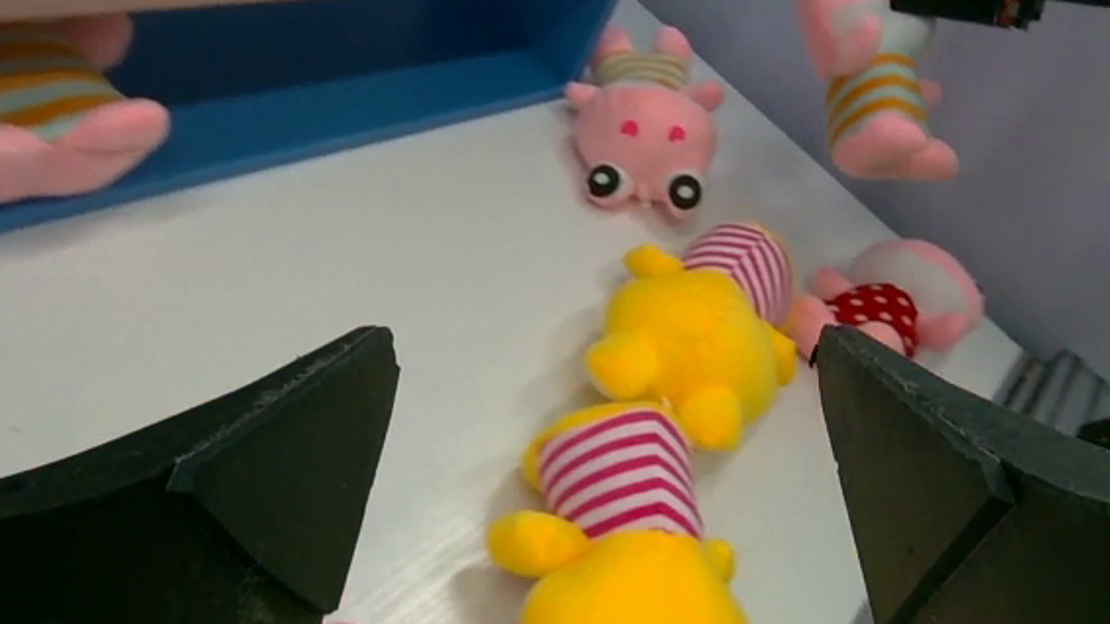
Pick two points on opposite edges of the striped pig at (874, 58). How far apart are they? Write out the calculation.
True span ≈ 8.1 cm
Edge pixels: (815, 69), (926, 50)
Apparent span = √((926 - 815)² + (69 - 50)²) = 113 px
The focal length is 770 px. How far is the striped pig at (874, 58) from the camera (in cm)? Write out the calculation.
Depth = focal length · true span / apparent span = 770 · 8.1 / 113 = 55.2 cm
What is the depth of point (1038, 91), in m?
0.734
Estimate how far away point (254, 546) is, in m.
0.095
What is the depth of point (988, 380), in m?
0.711
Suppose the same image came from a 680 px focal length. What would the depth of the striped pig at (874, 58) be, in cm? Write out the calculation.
Depth = focal length · true span / apparent span = 680 · 8.1 / 113 = 48.7 cm
